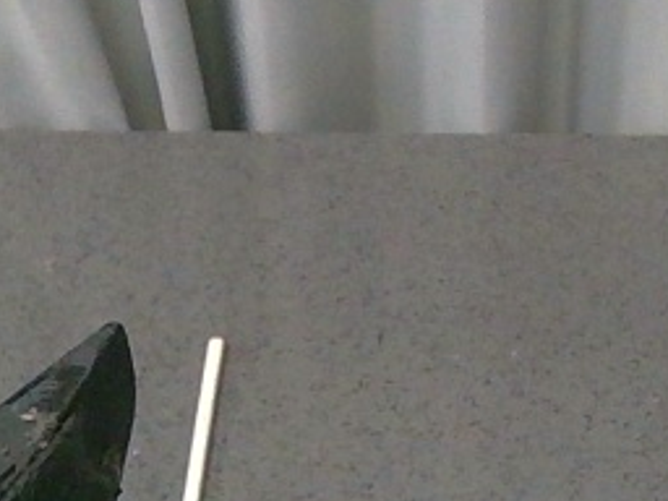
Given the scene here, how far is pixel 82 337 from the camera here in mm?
543

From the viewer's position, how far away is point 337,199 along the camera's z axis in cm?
62.0

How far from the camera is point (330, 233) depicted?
595 mm

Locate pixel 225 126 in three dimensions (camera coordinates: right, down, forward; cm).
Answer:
(-7.3, -8.6, 72.5)

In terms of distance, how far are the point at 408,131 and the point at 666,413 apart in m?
0.327

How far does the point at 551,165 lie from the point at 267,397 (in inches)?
9.59

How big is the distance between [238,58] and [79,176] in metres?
0.124

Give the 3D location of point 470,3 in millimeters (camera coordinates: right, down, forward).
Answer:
(84, -152, 623)

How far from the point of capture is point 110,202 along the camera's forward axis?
2.077 ft

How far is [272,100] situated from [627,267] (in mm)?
264

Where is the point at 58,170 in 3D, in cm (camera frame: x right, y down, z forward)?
(-16.8, -5.1, 66.2)

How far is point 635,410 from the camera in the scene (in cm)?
47.2

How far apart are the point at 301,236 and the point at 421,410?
0.488 feet

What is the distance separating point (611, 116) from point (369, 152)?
176 millimetres

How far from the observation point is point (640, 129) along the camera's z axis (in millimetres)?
680

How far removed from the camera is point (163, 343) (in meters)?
0.534

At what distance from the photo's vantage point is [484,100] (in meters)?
0.665

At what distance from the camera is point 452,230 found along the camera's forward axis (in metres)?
0.588
